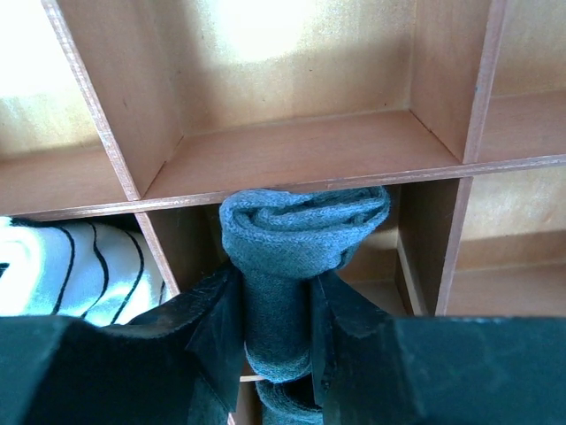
Prompt: Distance of the plain blue-grey fabric sock at (284,238) from the gripper fingertips (mm)?
Response: about 59 mm

